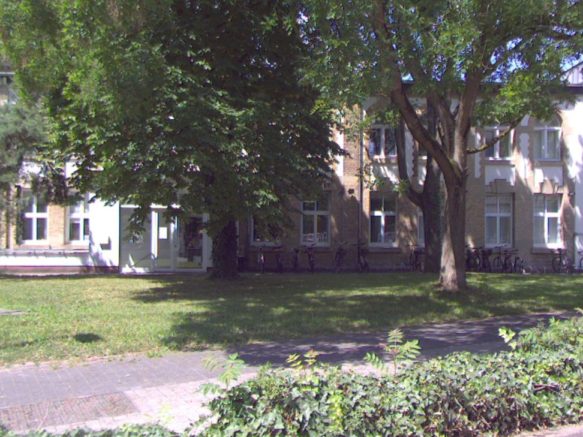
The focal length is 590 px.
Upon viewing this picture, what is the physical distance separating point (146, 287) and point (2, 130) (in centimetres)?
720

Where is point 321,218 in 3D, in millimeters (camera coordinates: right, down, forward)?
(1562, 1, 30687)

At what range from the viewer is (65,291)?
13267 millimetres

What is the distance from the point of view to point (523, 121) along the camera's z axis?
83.3ft

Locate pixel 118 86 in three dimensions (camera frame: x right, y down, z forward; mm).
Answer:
(-2526, -1848, 8672)

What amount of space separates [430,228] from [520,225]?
26.3 feet

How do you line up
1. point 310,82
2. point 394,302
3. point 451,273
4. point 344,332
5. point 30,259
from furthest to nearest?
point 30,259
point 451,273
point 394,302
point 344,332
point 310,82

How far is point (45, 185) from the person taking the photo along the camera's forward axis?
2079 cm

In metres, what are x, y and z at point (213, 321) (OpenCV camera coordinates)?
(-1.11, 1.41, 8.35)

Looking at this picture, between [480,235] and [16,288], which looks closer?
[16,288]

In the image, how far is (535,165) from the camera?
25410mm

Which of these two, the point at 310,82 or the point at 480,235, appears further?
the point at 480,235

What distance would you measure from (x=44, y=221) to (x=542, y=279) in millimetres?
19284

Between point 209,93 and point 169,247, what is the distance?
11.4 m

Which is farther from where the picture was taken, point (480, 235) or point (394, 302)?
point (480, 235)

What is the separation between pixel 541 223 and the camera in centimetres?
2555

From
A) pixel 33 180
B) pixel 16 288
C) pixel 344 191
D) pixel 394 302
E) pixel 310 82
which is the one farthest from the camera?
pixel 344 191

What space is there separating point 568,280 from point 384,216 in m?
13.9

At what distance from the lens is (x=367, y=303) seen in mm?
10454

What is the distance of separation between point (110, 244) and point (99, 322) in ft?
49.0

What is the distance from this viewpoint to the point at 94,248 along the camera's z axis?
22.6m

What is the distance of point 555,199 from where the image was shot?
25595 mm

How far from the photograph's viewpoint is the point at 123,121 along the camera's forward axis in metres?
11.3
